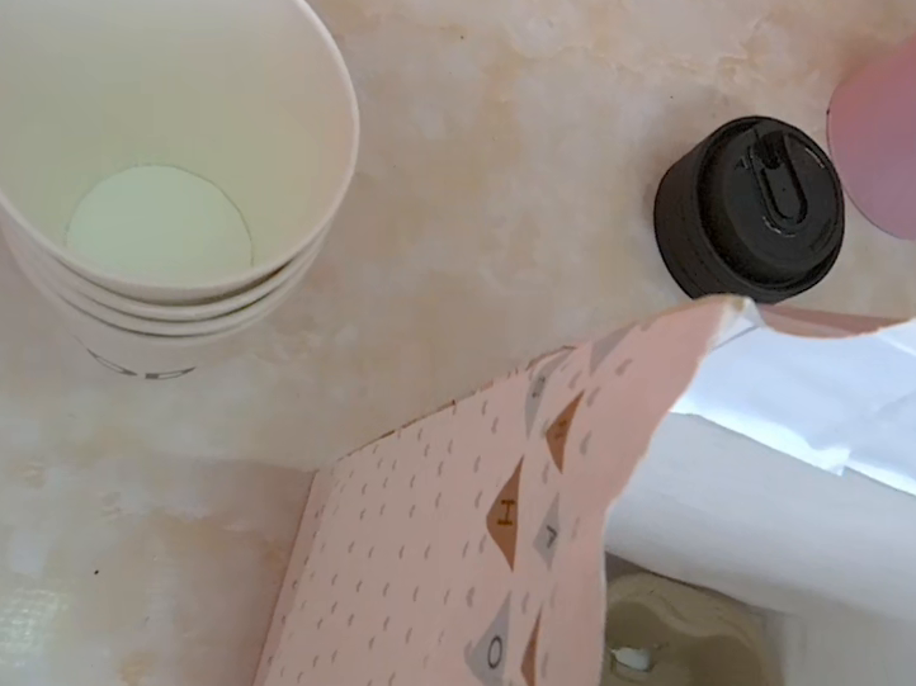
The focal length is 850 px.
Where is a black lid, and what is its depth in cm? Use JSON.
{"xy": [749, 217], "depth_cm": 40.1}
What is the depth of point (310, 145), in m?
0.239
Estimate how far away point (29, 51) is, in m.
0.208
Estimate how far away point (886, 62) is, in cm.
47.8
